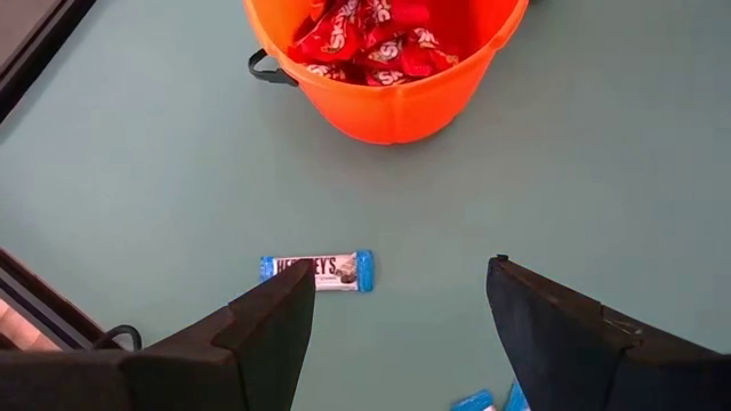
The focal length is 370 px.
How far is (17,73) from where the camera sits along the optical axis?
0.38 m

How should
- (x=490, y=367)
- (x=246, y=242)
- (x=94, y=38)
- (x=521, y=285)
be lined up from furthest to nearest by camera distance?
(x=94, y=38) > (x=246, y=242) > (x=490, y=367) > (x=521, y=285)

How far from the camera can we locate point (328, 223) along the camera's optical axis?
1.080 ft

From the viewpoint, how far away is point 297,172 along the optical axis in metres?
0.34

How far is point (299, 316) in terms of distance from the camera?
0.09m

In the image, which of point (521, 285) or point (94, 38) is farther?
point (94, 38)

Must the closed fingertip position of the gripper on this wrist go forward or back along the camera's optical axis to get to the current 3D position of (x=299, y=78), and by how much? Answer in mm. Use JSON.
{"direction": "forward", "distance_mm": 100}

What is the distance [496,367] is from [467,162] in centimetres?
17.1

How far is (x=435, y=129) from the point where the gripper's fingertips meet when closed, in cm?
21.1

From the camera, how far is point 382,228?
0.32 metres

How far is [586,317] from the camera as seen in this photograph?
0.224 ft

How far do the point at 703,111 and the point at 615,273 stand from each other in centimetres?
16.3

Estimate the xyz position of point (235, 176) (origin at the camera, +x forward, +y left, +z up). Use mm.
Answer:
(346, 124, 31)

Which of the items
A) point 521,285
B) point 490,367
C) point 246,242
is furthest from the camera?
point 246,242

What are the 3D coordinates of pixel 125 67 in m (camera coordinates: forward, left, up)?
(0.381, 0.253, 0.147)

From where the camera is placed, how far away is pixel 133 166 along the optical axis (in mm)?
359

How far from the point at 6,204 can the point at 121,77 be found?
0.17 m

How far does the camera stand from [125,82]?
0.38 meters

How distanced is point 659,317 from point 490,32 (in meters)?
0.26

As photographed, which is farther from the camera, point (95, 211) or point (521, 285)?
point (95, 211)

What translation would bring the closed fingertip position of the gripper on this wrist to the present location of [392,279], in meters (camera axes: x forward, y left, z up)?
(0.205, -0.010, -0.040)

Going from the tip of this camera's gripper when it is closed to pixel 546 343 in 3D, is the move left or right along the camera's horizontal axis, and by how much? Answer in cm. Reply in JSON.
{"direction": "right", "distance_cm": 2.7}

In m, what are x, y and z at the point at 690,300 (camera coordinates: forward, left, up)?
(0.290, -0.255, -0.072)

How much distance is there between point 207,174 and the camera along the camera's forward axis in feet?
1.15

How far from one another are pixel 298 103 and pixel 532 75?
0.716ft

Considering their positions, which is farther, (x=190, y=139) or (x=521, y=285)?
(x=190, y=139)

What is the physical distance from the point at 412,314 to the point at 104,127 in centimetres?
35.4
